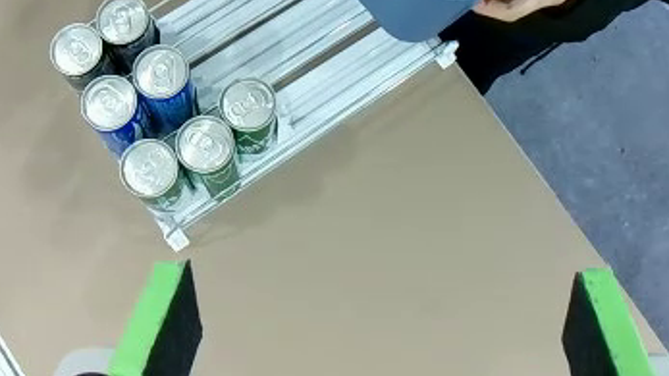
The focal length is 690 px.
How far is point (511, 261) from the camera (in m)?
0.740
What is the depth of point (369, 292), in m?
0.710
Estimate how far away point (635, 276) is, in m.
1.710
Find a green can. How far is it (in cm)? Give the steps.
Pixel: (247, 101)
Endpoints: (224, 117), (276, 117)
Apparent size = 276 − 224 = 52 px
Actual size ≈ 4.6 cm
Depth = focal length × actual size / apparent size = 690 × 4.6 / 52 = 61.0 cm
